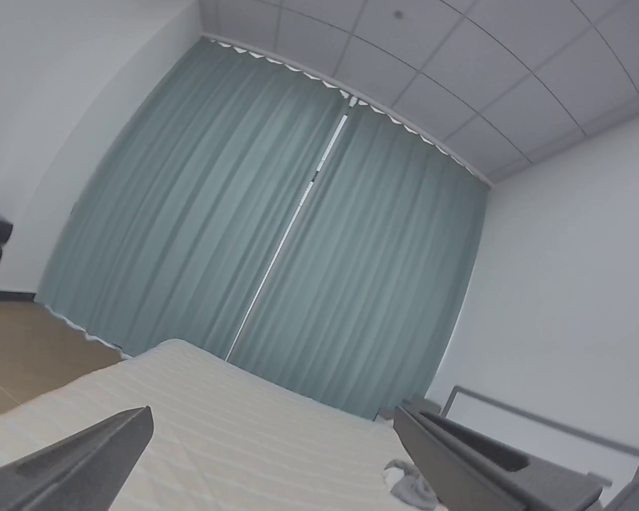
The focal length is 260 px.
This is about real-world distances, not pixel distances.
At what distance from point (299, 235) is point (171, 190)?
1.039 metres

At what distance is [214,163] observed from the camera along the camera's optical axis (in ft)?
6.253

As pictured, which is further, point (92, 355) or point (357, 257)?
point (357, 257)

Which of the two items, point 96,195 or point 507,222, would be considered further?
point 507,222

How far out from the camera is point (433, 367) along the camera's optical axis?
2.117 metres

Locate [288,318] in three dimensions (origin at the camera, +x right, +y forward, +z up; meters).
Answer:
(-0.218, 1.854, -0.454)

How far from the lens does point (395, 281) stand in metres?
2.132

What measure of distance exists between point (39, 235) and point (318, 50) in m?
2.673

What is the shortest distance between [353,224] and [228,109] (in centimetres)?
142.2

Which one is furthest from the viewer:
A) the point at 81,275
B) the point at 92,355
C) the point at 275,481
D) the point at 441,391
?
the point at 441,391

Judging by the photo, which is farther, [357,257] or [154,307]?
[357,257]

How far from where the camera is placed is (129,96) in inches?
63.89

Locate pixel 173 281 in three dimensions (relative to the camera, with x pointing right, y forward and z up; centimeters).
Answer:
(-103.2, 167.9, -17.2)

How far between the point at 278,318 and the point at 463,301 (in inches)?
66.31

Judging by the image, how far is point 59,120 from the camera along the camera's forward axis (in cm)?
117.3

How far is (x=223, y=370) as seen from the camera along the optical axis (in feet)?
4.101

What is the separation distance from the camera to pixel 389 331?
2.050 m

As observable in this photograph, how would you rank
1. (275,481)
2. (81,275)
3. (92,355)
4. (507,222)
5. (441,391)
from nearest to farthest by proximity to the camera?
1. (275,481)
2. (92,355)
3. (81,275)
4. (441,391)
5. (507,222)

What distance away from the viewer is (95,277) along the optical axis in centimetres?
152.1

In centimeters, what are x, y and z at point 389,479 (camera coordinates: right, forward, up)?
(27.9, 73.0, -76.7)

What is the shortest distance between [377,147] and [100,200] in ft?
7.769

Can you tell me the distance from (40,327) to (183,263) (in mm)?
1114

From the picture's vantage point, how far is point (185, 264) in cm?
172.4
